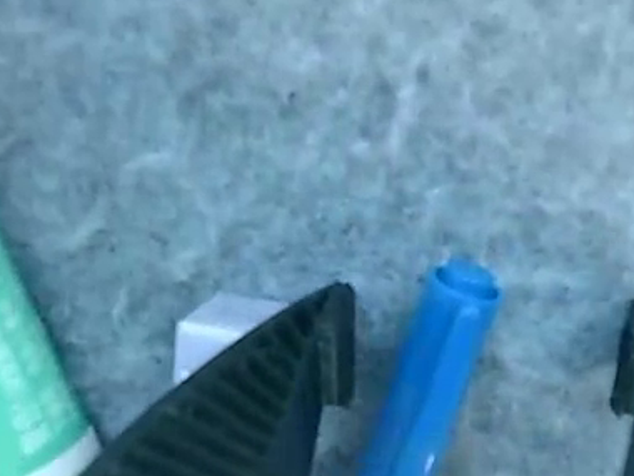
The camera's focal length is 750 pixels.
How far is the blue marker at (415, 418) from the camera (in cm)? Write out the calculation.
True size ≈ 1.2 cm
Opposite edges: (381, 405), (451, 432)
Size in the image = √((451 − 381)² + (432 − 405)²) = 75 px
Depth = focal length × true size ÷ size in the image = 750 × 1.2 ÷ 75 = 12.0 cm
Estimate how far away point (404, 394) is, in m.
0.115
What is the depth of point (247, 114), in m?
0.119
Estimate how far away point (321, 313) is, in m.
0.110
